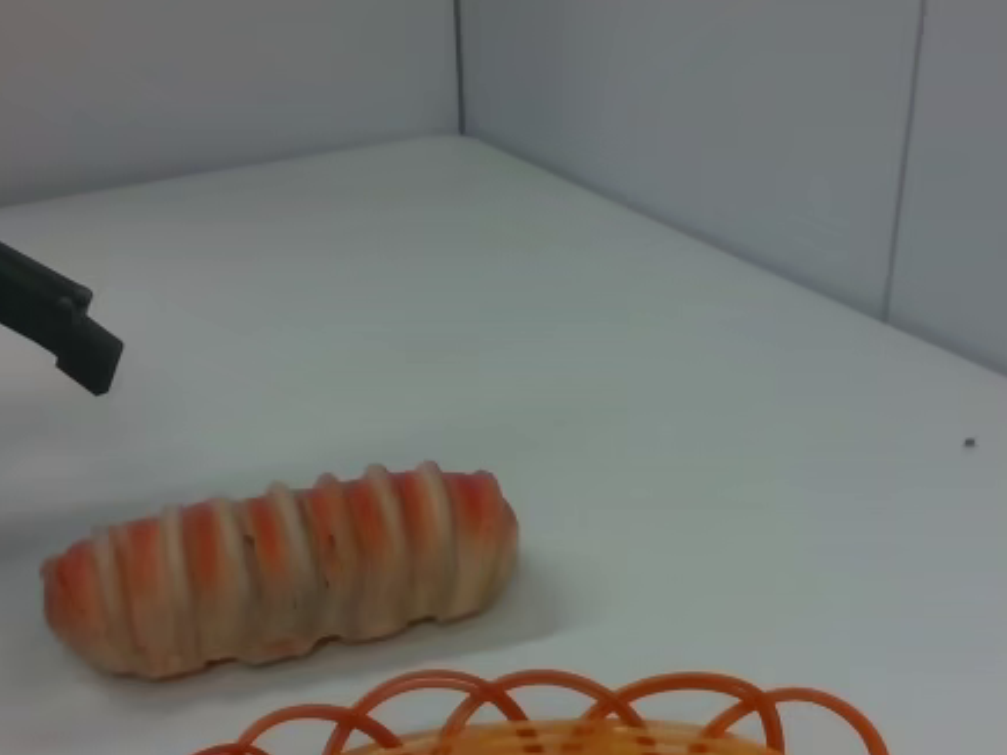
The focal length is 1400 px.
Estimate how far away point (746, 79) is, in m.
0.694
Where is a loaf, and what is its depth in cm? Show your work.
Pixel: (167, 594)
Opposite edges: (47, 622), (515, 520)
Size in the image = √((515 − 47)² + (622 − 520)²) = 479 px
Real size ≈ 14.4 cm
Depth = focal length × real size / size in the image = 1400 × 14.4 / 479 = 42.1 cm
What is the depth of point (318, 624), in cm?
41.8
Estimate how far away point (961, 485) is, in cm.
51.0
